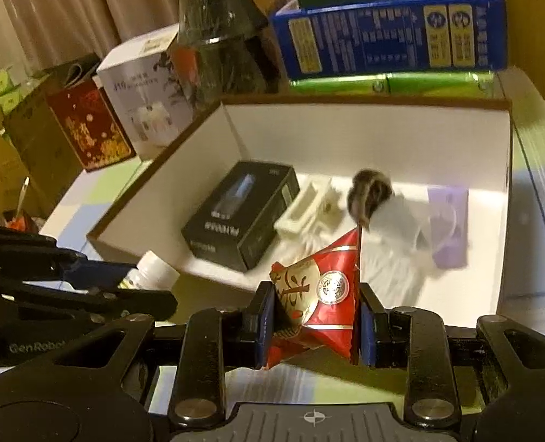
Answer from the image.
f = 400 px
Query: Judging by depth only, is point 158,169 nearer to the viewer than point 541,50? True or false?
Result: true
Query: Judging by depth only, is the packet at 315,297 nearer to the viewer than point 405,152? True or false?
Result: true
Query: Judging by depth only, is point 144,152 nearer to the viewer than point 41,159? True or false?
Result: true
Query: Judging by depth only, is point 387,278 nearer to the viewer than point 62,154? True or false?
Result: true
